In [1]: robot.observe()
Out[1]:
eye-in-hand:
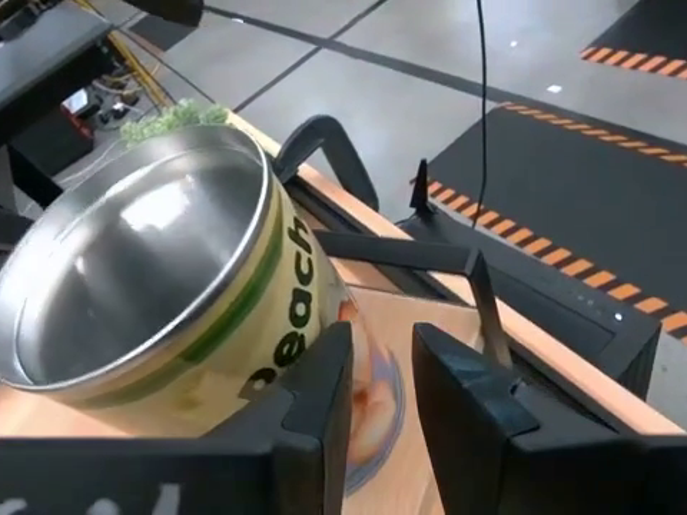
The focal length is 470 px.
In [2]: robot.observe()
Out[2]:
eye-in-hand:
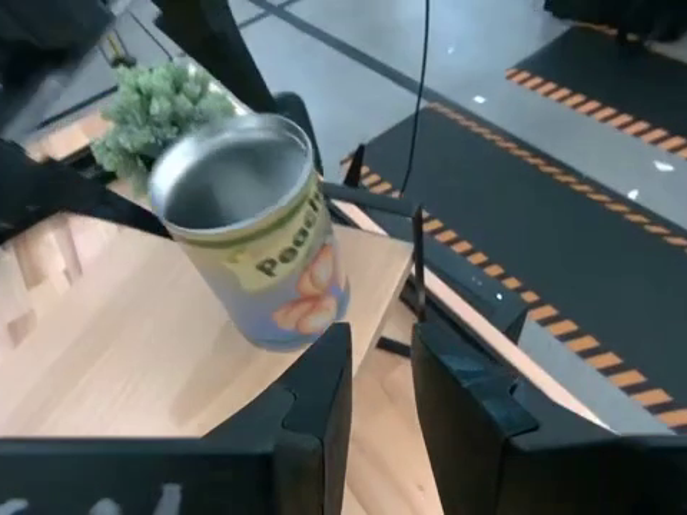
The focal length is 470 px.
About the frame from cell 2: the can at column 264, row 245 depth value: 17.2cm.
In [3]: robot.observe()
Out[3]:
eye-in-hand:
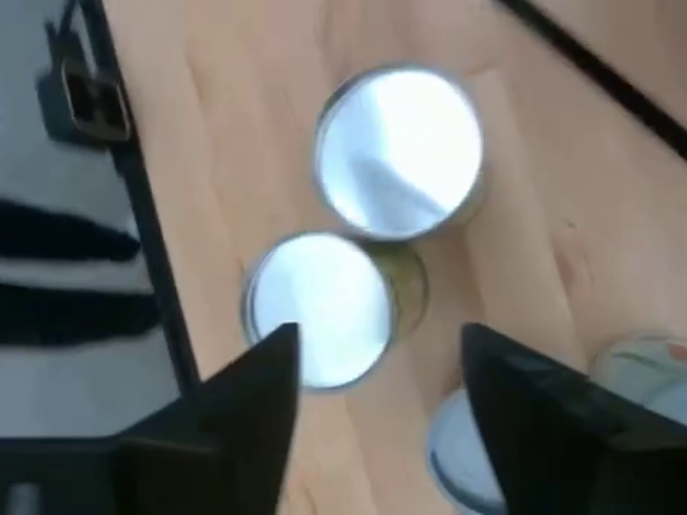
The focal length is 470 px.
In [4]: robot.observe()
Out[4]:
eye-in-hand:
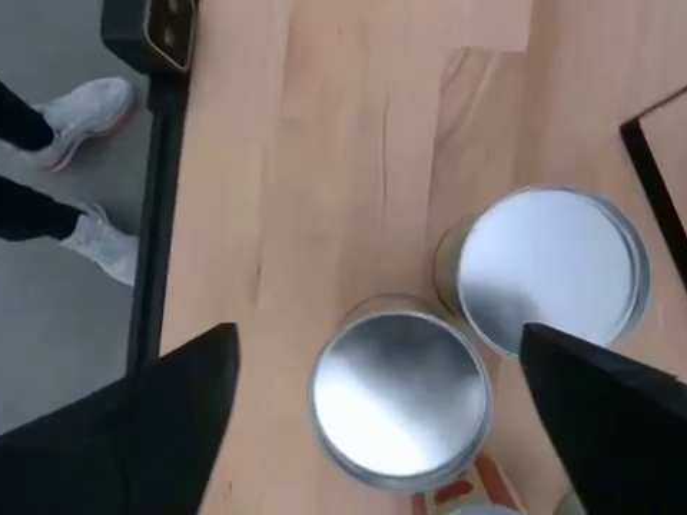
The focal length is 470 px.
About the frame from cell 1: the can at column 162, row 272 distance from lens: 9.8cm.
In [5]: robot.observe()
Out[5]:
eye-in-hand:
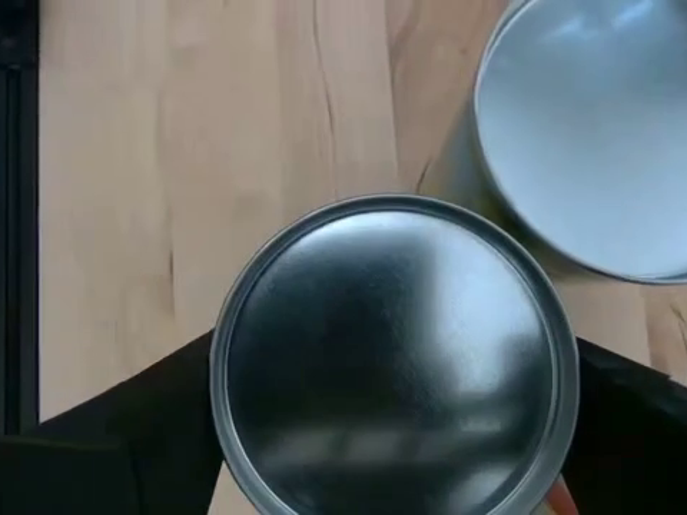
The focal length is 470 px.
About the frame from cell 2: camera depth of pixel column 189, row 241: 17.2cm.
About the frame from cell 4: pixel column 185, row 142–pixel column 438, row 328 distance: 19.4cm.
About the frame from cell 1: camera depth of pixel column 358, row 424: 13.0cm.
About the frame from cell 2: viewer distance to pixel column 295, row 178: 17.8cm.
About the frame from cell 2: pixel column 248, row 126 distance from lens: 19.5cm.
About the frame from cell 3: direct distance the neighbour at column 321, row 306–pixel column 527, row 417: 11.5cm.
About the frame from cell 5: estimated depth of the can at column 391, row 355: 8.1cm.
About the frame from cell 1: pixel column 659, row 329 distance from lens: 62.9cm.
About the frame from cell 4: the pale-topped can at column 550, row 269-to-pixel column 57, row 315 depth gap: 91.9cm.
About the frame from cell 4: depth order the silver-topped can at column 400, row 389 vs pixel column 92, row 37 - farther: Pixel column 92, row 37.
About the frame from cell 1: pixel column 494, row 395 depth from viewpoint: 7.0cm.
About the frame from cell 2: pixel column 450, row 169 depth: 169.4cm.
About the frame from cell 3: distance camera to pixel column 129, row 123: 33.0cm.
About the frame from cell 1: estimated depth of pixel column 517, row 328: 30.0cm.
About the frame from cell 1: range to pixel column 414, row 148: 183.1cm.
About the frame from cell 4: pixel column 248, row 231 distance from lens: 27.3cm.
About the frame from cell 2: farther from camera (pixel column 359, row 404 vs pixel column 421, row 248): Pixel column 359, row 404.
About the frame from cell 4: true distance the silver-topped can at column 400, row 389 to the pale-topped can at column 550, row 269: 6.9cm.
